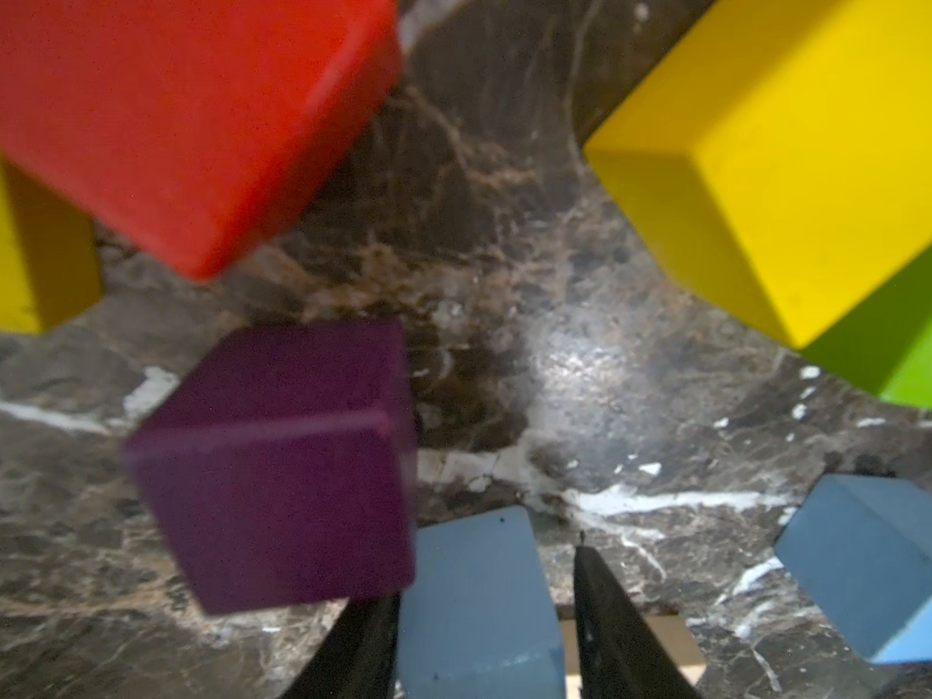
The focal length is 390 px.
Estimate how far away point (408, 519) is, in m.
0.052
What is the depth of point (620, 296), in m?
0.075
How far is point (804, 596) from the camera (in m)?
0.135
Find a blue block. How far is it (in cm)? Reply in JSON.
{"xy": [471, 629], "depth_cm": 7.3}
